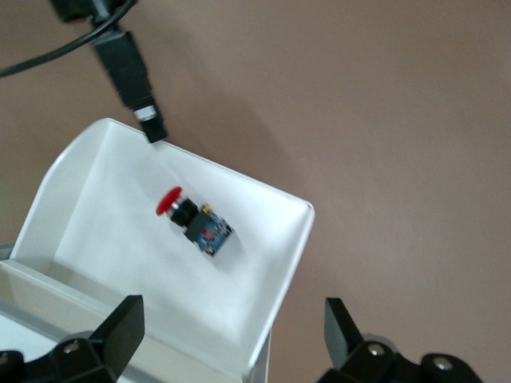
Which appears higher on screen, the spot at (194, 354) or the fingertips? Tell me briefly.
The fingertips are higher in the 2D image.

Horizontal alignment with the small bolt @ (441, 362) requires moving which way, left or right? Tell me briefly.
To line up with the small bolt @ (441, 362), the gripper must shift right.

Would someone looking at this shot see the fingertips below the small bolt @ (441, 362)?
No.

